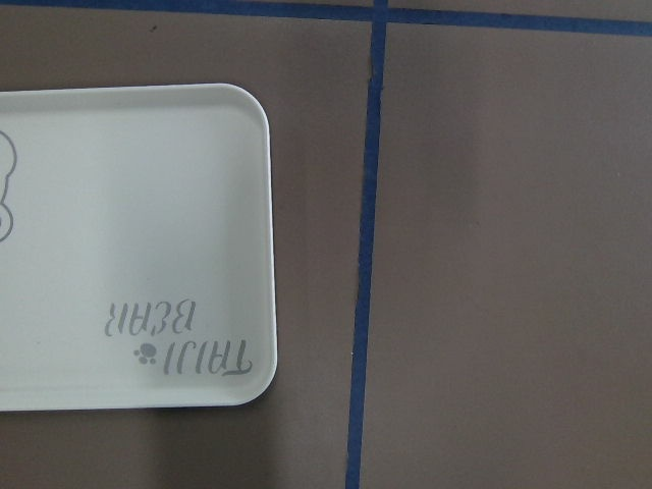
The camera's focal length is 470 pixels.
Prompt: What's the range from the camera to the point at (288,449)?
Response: 0.346 meters.

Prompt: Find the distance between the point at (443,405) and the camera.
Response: 0.345 meters.

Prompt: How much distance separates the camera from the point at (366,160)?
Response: 0.339 meters.

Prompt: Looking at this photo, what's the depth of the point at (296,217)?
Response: 0.340 meters.

